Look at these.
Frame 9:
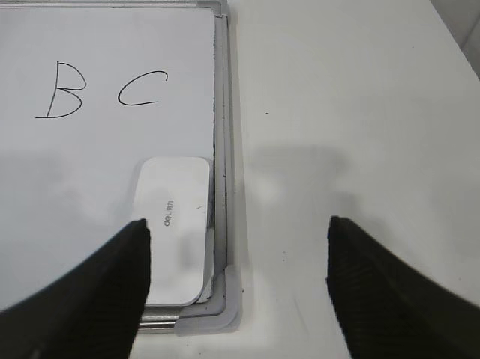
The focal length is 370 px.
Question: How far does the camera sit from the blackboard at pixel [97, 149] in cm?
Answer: ~37.8 centimeters

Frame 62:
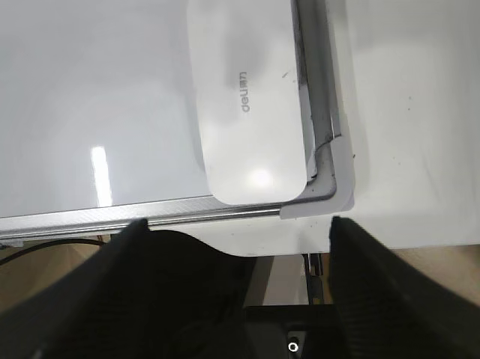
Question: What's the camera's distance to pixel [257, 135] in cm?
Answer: ~21.4 centimeters

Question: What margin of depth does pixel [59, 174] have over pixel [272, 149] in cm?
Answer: ~6.7 centimeters

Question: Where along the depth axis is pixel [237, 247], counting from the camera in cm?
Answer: ~27.2 centimeters

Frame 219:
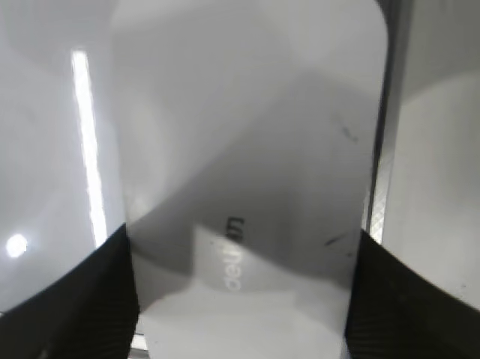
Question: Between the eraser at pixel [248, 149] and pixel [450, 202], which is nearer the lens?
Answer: the eraser at pixel [248, 149]

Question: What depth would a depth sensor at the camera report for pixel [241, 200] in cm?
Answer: ~8.8 centimeters

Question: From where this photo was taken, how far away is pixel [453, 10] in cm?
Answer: ~13.8 centimeters

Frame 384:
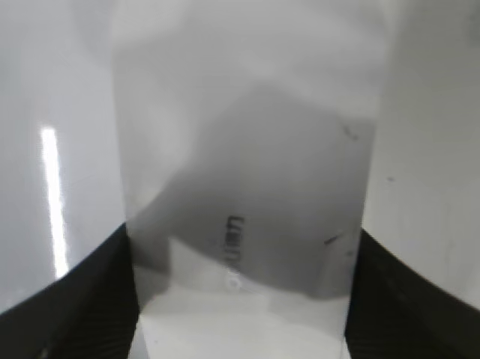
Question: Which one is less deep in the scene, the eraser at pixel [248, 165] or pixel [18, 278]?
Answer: the eraser at pixel [248, 165]

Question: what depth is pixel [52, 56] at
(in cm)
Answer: ~26.6 centimeters

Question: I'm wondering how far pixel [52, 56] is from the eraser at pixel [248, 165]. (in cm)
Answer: ~24.1 centimeters

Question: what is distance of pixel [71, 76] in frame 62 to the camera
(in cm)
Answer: ~27.0 centimeters

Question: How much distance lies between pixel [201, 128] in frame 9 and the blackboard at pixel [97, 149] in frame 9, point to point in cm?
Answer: ~10.9 centimeters

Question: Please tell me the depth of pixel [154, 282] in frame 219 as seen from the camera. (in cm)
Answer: ~10.2 centimeters

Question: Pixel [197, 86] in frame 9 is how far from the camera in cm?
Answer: ~44.0 centimeters

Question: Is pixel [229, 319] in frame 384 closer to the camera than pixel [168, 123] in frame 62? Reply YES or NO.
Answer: YES

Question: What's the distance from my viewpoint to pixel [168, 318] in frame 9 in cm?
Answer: ~27.7 centimeters

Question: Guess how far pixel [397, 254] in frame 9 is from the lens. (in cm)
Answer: ~33.3 centimeters

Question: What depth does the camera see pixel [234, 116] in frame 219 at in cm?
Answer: ~8.2 centimeters

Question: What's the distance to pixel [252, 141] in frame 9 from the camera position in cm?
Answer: ~40.2 centimeters

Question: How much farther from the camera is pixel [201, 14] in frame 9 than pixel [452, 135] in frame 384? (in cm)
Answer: 27.2 centimeters

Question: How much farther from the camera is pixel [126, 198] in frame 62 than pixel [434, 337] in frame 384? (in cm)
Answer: 20.9 centimeters

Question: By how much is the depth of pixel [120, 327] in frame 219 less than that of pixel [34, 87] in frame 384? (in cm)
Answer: 17.9 centimeters

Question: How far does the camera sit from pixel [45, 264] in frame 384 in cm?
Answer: ~29.9 centimeters

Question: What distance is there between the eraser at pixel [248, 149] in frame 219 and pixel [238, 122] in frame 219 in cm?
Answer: ~0.7 centimeters

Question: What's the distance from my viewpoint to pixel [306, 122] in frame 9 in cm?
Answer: ~42.3 centimeters

